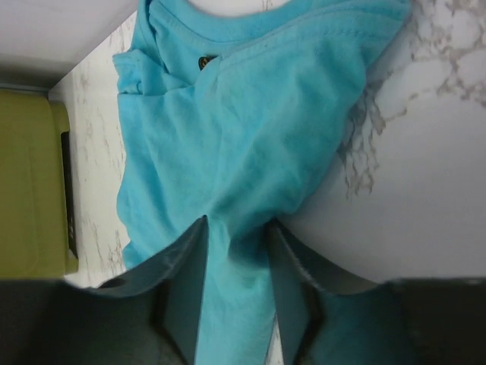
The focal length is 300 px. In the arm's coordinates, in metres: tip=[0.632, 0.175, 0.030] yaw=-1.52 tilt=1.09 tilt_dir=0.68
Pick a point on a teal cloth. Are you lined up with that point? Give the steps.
Teal cloth: pixel (230, 141)
Going straight down, the gripper lands at: (237, 224)
Error right in the picture ≈ -0.013 m
Error up in the picture ≈ 0.043 m
Picture right, in the arm's axes = (cos(yaw), sin(yaw)) = (cos(-1.52), sin(-1.52)) = (0.051, -0.999)
Picture up, in the arm's axes = (-sin(yaw), cos(yaw)) = (0.999, 0.051)
Move = error right · picture right + error up · picture up = -0.013 · (0.051, -0.999) + 0.043 · (0.999, 0.051) = (0.042, 0.015) m
Goal = tip + move = (0.632, 0.175) + (0.042, 0.015) = (0.674, 0.190) m
Length of the move = √(0.042² + 0.015²) = 0.045 m
Lined up (within 0.02 m)? 0.045 ≥ 0.02, so no
